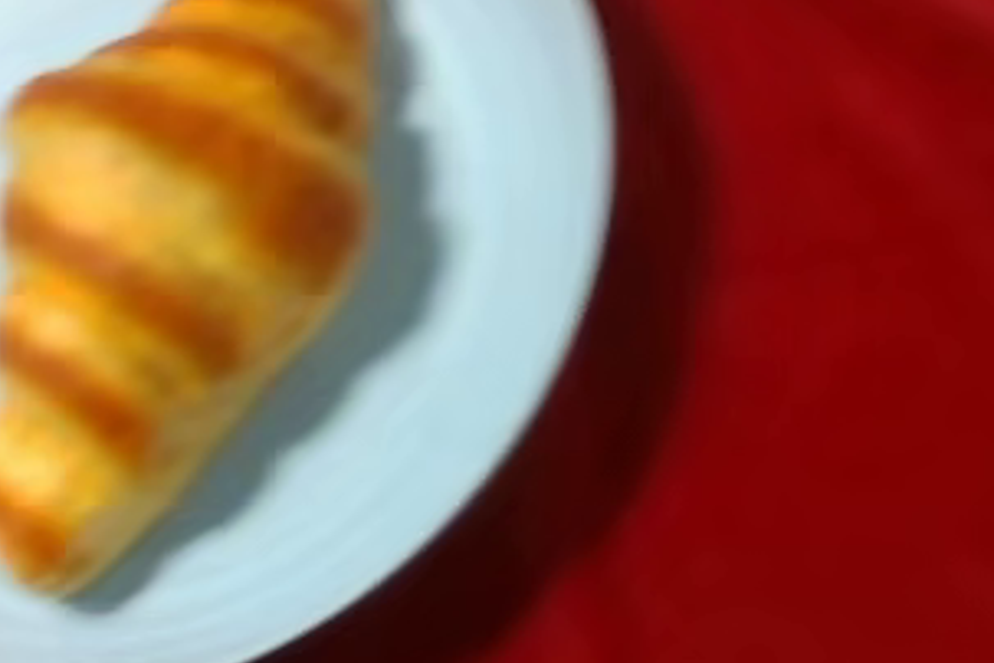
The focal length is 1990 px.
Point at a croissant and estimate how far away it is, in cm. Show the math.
Location: (182, 221)
Edges: (3, 248), (349, 278)
Span in the image = sqrt((349 - 3)^2 + (278 - 248)^2) = 347 px
Real span: about 7.1 cm
Distance from the camera = focal length * real span / span in the image = 1990 * 7.1 / 347 = 40.7 cm
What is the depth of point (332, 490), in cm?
42.3
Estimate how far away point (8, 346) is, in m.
0.410
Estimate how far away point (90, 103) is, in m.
0.407
